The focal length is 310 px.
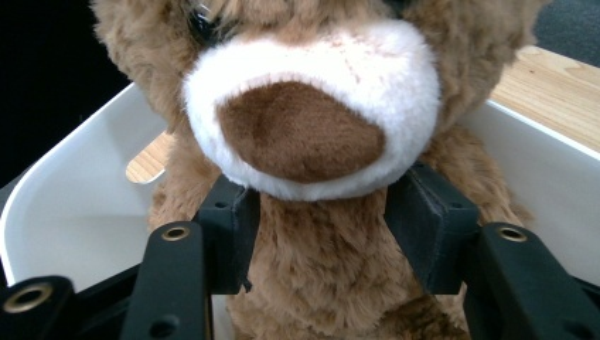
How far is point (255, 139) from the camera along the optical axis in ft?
0.211

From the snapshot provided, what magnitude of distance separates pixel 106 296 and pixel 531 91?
1.141 ft

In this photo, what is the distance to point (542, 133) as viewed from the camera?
111 millimetres

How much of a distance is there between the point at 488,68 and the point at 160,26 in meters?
0.076

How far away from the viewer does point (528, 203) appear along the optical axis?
0.432 ft

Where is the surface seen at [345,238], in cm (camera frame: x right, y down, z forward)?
(1.8, 2.6, 11.7)

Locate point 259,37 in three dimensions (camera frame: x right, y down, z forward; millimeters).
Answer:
(-8, -26, 61)

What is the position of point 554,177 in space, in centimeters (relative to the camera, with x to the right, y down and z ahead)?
(9.8, 0.3, 11.8)

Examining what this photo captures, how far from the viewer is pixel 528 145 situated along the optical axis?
11.7 cm

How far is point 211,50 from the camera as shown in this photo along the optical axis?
66 millimetres

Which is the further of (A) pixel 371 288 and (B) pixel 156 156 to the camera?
(B) pixel 156 156

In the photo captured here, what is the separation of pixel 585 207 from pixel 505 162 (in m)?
0.030

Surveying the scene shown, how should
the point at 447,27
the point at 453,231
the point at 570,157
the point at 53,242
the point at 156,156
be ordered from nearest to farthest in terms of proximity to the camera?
the point at 447,27 → the point at 453,231 → the point at 570,157 → the point at 53,242 → the point at 156,156

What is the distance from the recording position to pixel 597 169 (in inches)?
4.12

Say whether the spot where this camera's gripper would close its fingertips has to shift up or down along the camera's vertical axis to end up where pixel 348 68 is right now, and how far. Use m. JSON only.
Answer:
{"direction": "up", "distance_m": 0.025}

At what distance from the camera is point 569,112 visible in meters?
0.264

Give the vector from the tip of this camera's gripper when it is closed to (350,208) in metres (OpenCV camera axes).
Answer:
(0.010, 0.008, 0.002)

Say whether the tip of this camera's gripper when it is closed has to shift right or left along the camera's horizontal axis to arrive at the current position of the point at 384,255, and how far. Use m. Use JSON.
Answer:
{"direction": "right", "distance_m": 0.025}

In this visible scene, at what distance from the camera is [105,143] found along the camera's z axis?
17.4cm

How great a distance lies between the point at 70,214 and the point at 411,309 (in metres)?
0.190

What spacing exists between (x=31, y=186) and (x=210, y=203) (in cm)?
13.3

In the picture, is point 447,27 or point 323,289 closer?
point 447,27

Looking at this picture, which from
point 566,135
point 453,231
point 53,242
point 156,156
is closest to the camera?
point 453,231

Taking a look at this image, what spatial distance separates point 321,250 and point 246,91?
0.077 m

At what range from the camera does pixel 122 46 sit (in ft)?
0.229

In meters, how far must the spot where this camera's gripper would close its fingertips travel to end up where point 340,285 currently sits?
0.044
